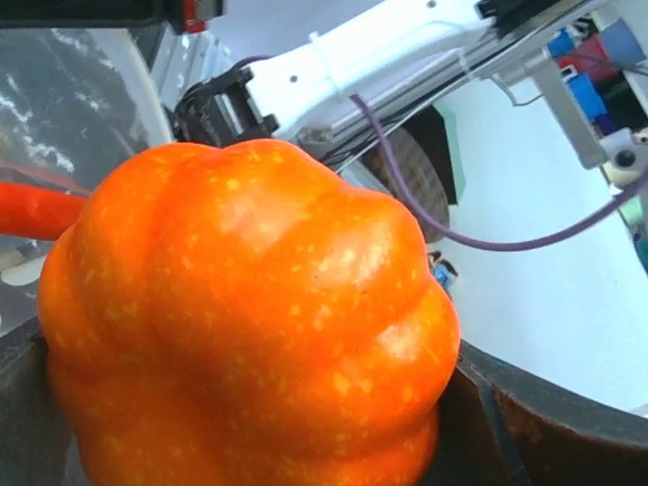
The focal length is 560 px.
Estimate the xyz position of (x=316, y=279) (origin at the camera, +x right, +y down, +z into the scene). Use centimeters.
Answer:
(-0.1, 0.5, 8.4)

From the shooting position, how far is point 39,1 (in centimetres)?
17.0

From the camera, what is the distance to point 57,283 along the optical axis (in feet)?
0.318

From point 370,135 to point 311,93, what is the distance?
1.262ft

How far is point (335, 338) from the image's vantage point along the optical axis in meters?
0.085

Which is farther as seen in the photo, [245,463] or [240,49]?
[240,49]

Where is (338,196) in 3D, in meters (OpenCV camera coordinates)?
(0.002, -0.008, 0.094)

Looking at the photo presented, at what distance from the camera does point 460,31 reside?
449 millimetres

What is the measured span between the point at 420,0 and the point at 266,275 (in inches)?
16.45

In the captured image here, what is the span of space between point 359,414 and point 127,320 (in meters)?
0.040

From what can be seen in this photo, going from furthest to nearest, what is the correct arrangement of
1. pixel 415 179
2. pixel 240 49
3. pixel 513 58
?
pixel 415 179 > pixel 240 49 > pixel 513 58

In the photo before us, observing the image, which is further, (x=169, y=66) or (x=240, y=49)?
(x=240, y=49)

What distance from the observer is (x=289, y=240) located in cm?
8.6

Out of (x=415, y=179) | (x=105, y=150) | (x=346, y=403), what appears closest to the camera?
(x=346, y=403)

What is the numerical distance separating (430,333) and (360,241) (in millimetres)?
20

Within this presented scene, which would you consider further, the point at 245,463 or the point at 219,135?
the point at 219,135

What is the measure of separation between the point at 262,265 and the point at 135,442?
0.045m

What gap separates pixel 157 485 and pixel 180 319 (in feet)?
0.119

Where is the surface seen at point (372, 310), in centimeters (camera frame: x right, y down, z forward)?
(0.7, 1.0, 8.8)

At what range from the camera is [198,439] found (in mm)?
96

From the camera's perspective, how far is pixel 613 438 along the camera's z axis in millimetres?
64

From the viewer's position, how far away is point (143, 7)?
0.182 metres

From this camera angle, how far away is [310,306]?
0.083m
